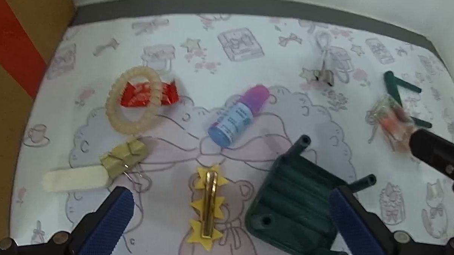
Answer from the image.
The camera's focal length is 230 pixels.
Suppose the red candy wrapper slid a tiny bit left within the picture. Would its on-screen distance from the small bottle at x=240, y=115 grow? Yes.
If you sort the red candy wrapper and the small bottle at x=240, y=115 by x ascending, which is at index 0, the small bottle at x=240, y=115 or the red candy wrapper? The red candy wrapper.
